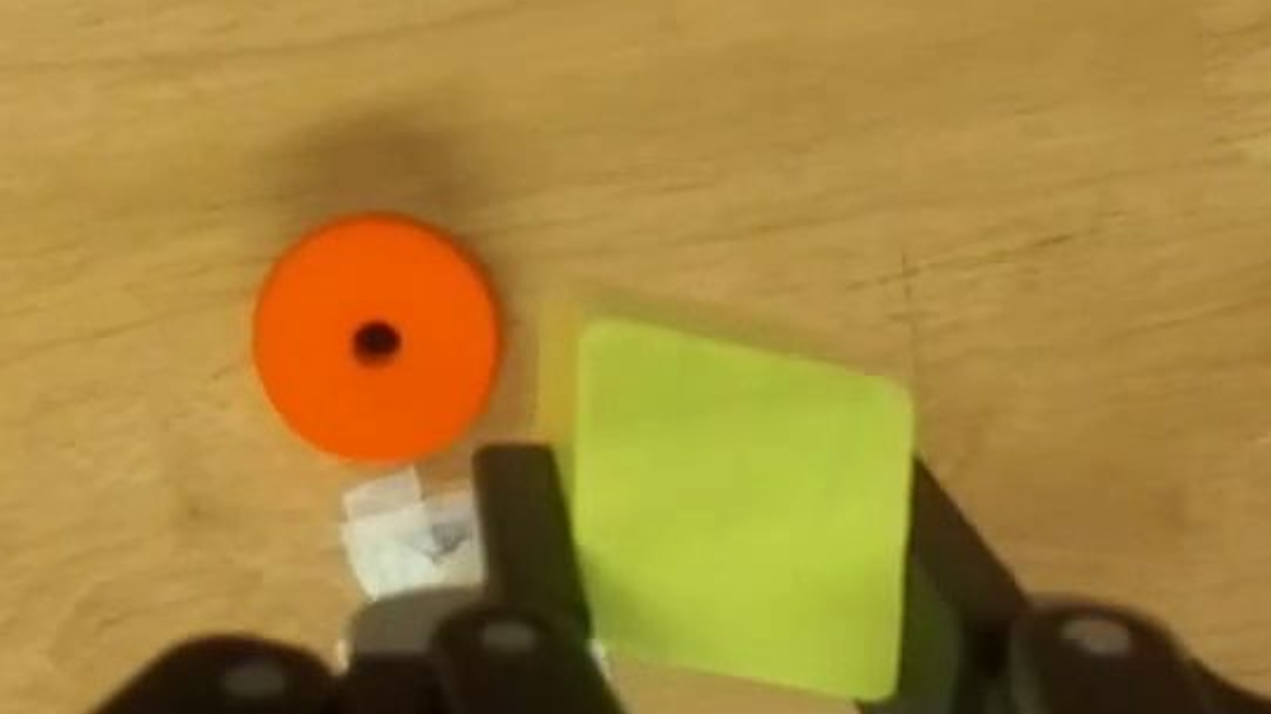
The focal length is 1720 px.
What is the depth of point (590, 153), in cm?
26.5
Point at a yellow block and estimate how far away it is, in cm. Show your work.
Position in the image: (743, 510)
Opposite edges: (563, 476), (907, 540)
Apparent size = √((907 − 563)² + (540 − 476)²) = 350 px
Physical size ≈ 3.0 cm
Distance = focal length × physical size / apparent size = 1720 × 3.0 / 350 = 14.7 cm
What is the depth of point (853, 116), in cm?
26.2
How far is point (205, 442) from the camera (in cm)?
27.7
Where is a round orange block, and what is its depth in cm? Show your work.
Position in the image: (377, 384)
Opposite edges: (378, 214), (378, 468)
Apparent size = 468 − 214 = 254 px
Physical size ≈ 4.0 cm
Distance = focal length × physical size / apparent size = 1720 × 4.0 / 254 = 27.1 cm
